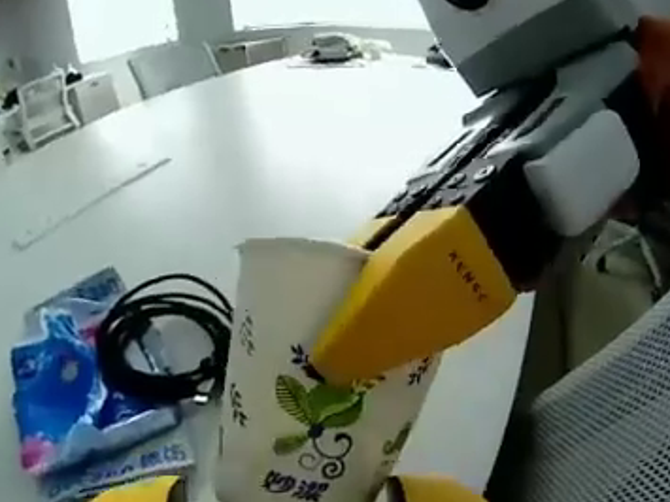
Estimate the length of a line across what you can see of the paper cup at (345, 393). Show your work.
Physical size ~ 5.2 cm
Edges: (226, 380), (421, 402)
Size in the image = sqrt((421 - 226)**2 + (402 - 380)**2) = 196 px
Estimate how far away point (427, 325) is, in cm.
8.0
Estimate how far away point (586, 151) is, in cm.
6.5
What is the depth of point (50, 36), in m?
3.320
